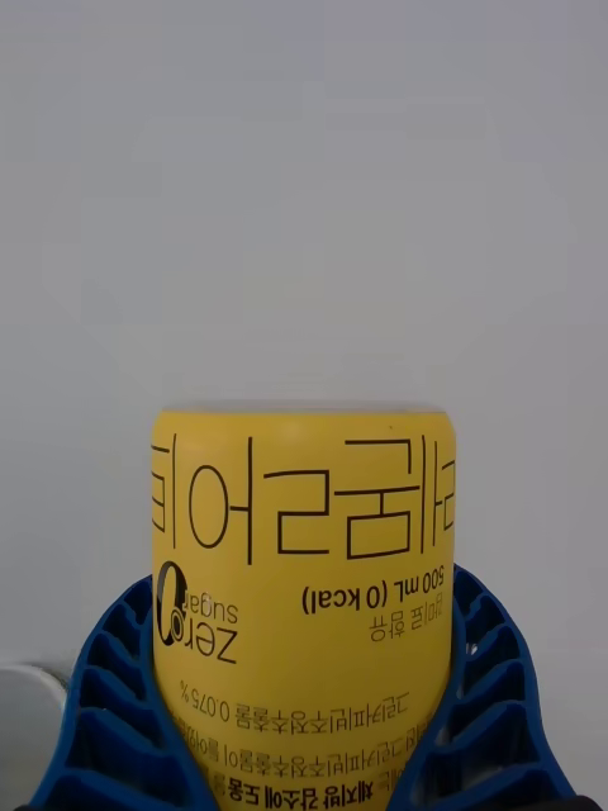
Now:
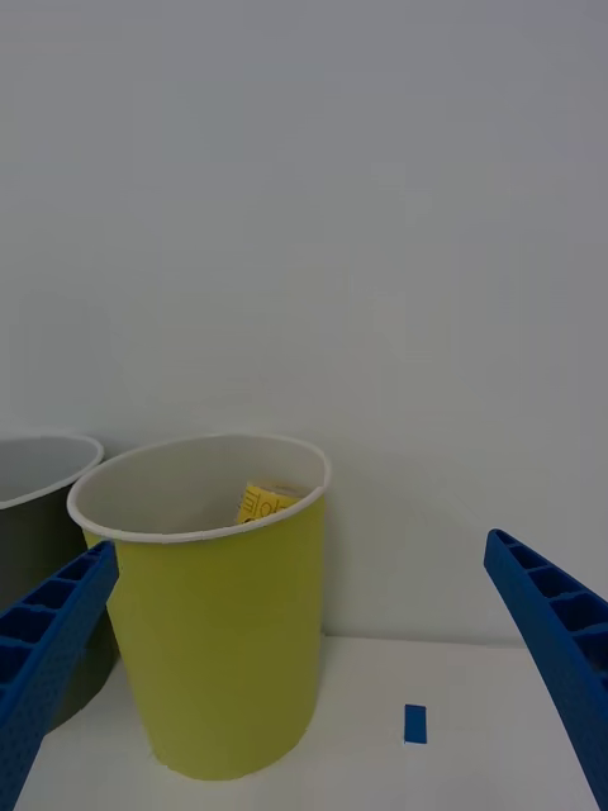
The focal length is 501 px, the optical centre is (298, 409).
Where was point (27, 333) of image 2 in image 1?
out of view
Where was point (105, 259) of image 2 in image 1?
[45, 442]
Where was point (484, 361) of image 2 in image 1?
out of view
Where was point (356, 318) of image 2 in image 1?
[468, 517]
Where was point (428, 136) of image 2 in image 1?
out of view
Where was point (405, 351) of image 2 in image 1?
[546, 558]
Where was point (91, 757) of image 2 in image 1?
out of view
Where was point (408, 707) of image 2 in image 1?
out of view
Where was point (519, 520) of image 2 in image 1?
out of view
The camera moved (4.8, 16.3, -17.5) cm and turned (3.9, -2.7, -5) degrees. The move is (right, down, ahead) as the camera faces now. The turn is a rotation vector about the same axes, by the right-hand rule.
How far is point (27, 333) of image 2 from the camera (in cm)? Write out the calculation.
In image 1: out of view, so can't triangulate
Depth ≈ 48.9 cm
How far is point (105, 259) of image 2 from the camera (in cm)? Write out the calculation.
In image 1: (45, 442)
Lens distortion: small
Corrected for the turn = (45, 442) rotated by (-3.9, 2.7, 5) degrees = (69, 454)
Shift in y = 454 − 259 = 195 px
Pixels from centre = 454 − 409 = 45 px
Depth = (focal length × move down − pixels from centre × move ahead) ÷ shift = (501 × 16.3 − 45 × (-17.5)) ÷ 195 = (8166.3 − (-787.5)) ÷ 195 = 8953.8 ÷ 195 = 45.9 cm
